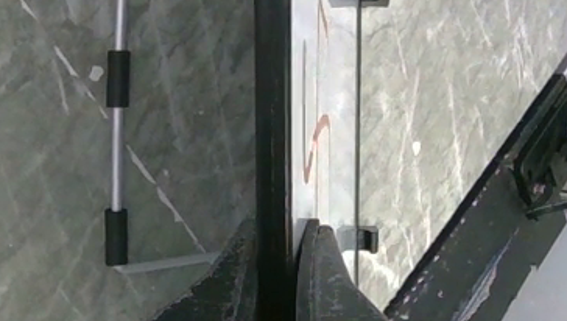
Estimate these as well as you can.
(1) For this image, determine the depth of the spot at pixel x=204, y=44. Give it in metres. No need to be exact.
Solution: about 0.35 metres
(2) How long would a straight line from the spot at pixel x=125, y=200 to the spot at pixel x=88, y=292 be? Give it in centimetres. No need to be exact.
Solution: about 5 centimetres
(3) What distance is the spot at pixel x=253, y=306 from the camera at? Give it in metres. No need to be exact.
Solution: about 0.10 metres
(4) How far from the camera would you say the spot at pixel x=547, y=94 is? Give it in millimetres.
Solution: about 589 millimetres
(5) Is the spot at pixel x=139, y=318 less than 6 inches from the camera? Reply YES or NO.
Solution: NO
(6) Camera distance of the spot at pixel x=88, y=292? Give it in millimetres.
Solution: about 323 millimetres
